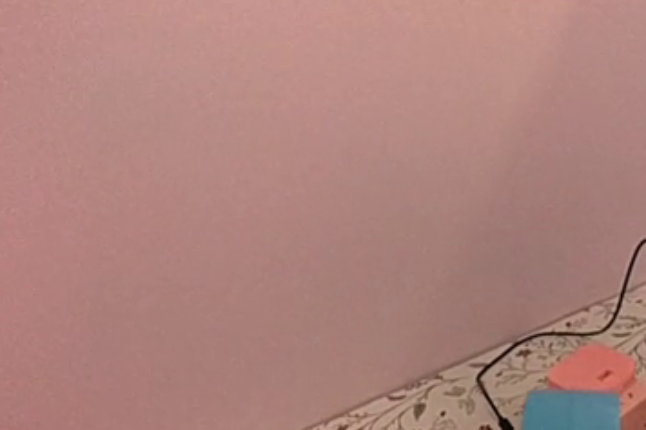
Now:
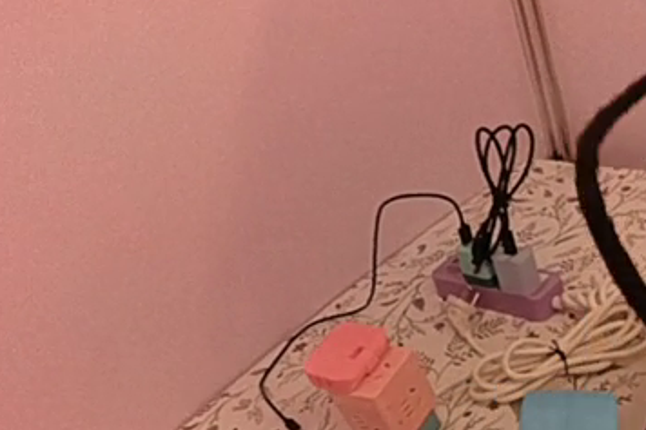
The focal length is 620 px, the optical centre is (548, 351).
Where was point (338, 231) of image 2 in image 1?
[586, 253]
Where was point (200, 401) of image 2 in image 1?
[411, 377]
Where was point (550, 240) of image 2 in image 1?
out of view
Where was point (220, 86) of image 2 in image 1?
[510, 85]
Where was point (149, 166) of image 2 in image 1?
[427, 142]
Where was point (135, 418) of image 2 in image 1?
[345, 373]
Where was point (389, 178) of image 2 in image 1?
[644, 216]
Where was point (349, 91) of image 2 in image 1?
[627, 123]
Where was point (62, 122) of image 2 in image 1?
[353, 78]
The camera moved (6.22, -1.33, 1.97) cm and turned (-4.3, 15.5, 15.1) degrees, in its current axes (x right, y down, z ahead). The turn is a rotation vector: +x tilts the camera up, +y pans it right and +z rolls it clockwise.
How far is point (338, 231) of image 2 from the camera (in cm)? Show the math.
In image 1: (586, 253)
Lens distortion: too large to triangulate
Depth ≈ 74.1 cm
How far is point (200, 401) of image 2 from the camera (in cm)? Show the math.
In image 1: (411, 377)
Lens distortion: too large to triangulate
Depth ≈ 64.9 cm
